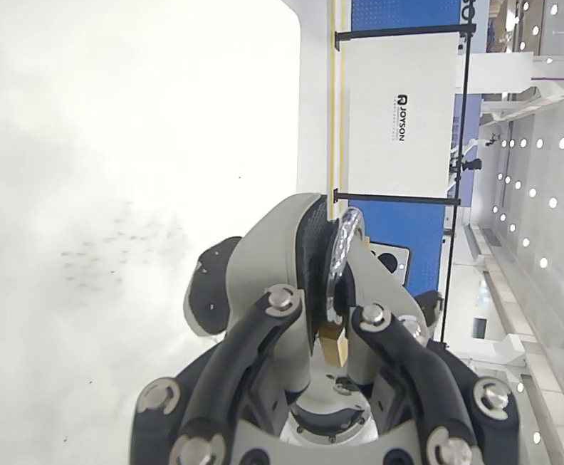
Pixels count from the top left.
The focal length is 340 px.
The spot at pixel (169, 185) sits 38.4 cm from the camera.
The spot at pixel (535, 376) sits 498.9 cm from the camera.
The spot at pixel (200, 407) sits 7.0 cm from the camera.
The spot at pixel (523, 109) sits 537.9 cm from the camera.
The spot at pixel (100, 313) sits 32.7 cm from the camera.
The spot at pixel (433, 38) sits 260.1 cm from the camera.
